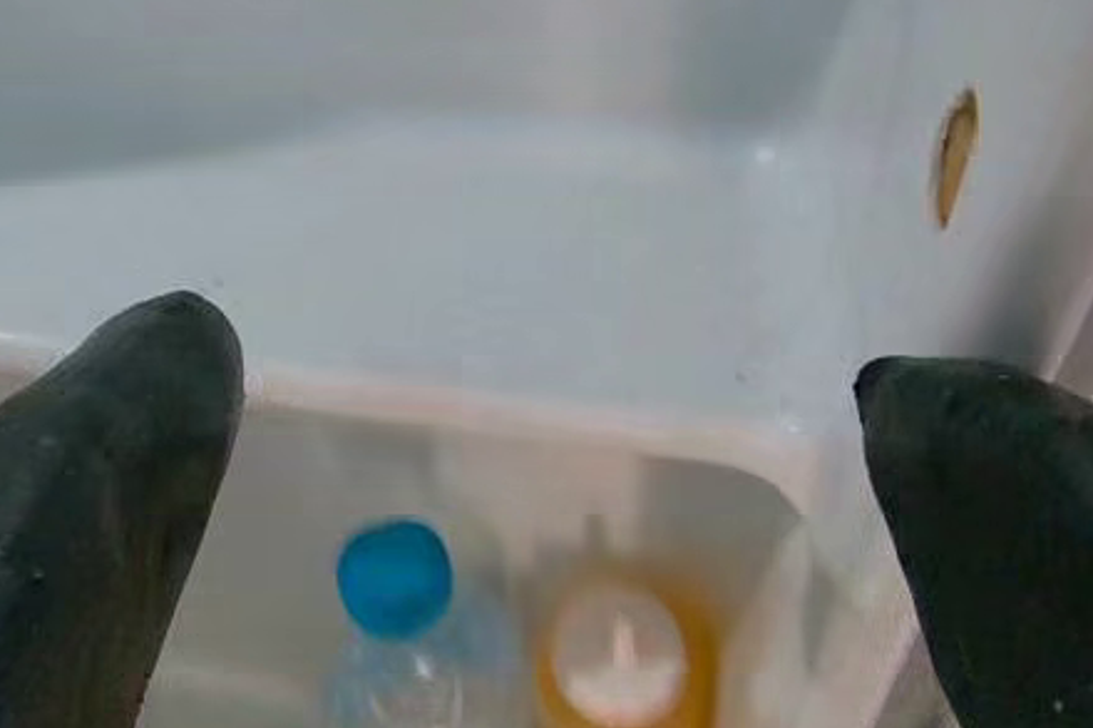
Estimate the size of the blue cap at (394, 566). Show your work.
Real size ~ 3.0 cm
Opposite edges: (394, 523), (394, 637)
Apparent size = 637 - 523 = 114 px
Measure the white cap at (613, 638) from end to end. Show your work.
Real size ~ 3.8 cm
Opposite edges: (602, 584), (633, 727)
Apparent size = sqrt((633 - 602)**2 + (727 - 584)**2) = 146 px
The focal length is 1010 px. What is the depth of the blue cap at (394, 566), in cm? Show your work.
Distance from the camera = focal length * real size / apparent size = 1010 * 3.0 / 114 = 26.6 cm
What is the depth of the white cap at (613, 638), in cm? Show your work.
Distance from the camera = focal length * real size / apparent size = 1010 * 3.8 / 146 = 26.3 cm
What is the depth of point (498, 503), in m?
0.32
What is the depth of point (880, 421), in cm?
9.7
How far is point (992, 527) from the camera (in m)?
0.08
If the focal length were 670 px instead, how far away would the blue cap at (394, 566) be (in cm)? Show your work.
Distance from the camera = focal length * real size / apparent size = 670 * 3.0 / 114 = 17.6 cm
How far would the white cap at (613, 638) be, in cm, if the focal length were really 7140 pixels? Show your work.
Distance from the camera = focal length * real size / apparent size = 7140 * 3.8 / 146 = 185.8 cm
